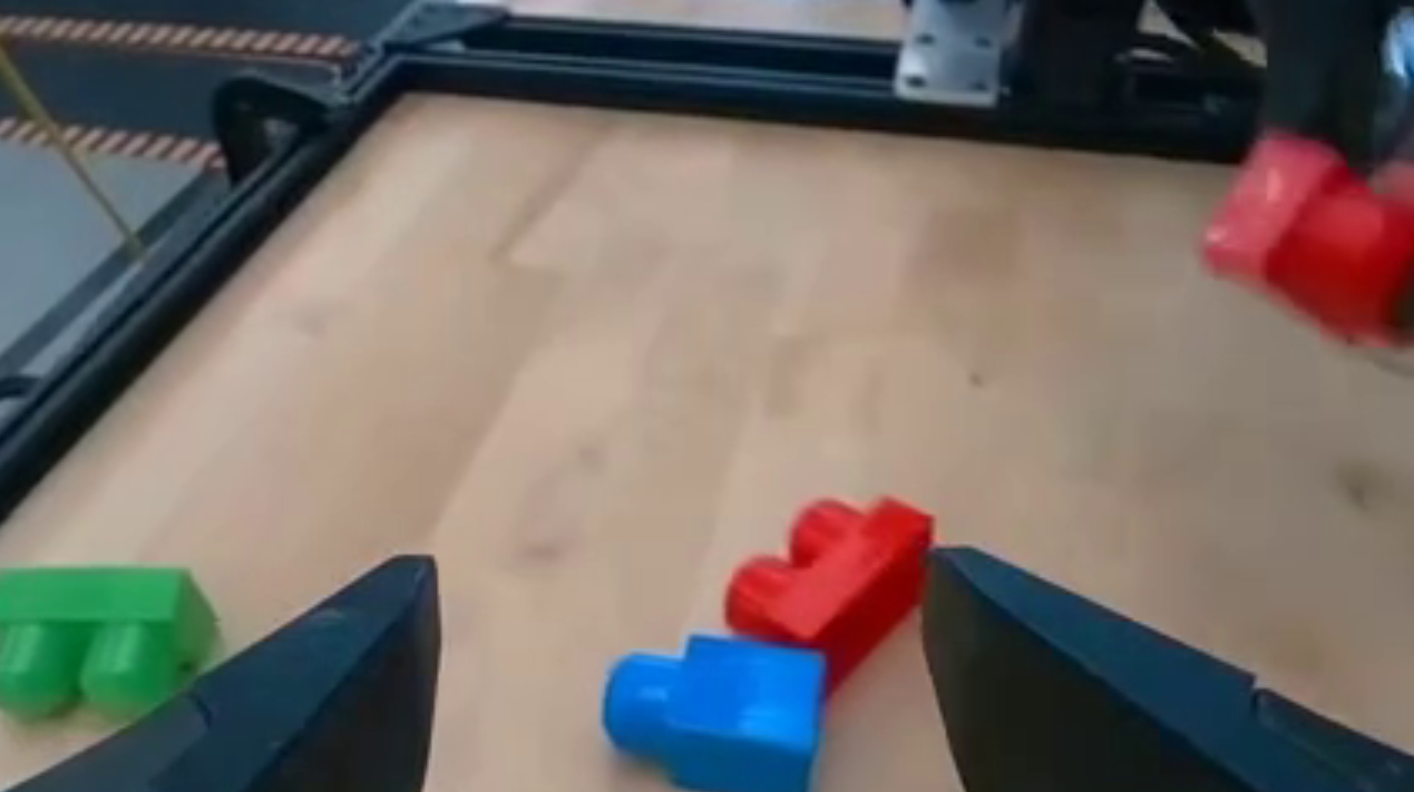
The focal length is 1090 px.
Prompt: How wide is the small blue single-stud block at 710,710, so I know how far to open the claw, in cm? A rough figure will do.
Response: 6

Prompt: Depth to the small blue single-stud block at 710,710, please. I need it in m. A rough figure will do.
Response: 0.29

